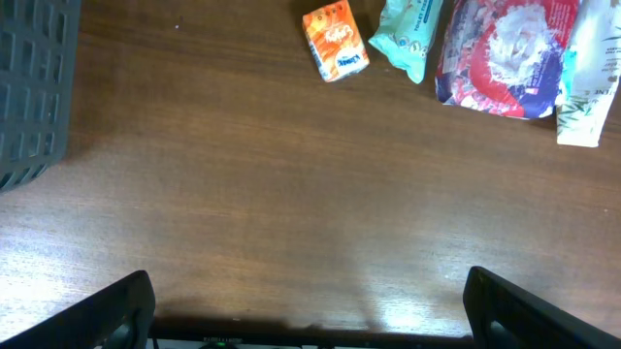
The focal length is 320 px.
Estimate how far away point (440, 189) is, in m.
0.416
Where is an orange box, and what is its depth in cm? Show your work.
Position in the image: (336, 41)
Endpoints: (311, 50), (358, 32)
Span in pixels = √((358 − 311)² + (50 − 32)²) = 50 px
True span ≈ 5.5 cm
Distance = focal length × true span ÷ span in pixels = 320 × 5.5 ÷ 50 = 35.2 cm
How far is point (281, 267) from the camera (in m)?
0.395
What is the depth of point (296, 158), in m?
0.382
